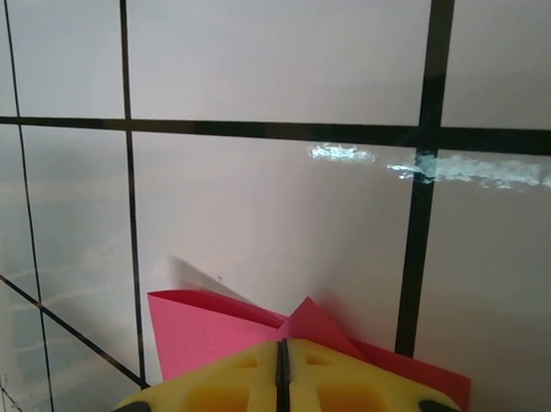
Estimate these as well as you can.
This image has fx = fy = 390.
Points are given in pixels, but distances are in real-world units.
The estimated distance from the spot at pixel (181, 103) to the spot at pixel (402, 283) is 3.0 inches.
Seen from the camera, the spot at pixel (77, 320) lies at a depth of 7.2 inches.
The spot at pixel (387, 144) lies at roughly 3.0 inches from the camera.
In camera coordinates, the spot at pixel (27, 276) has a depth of 8.6 inches.
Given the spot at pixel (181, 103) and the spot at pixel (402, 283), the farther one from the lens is the spot at pixel (181, 103).
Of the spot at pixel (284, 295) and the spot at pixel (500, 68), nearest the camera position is the spot at pixel (500, 68).
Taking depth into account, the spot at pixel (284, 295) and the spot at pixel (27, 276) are 7.4 inches apart.
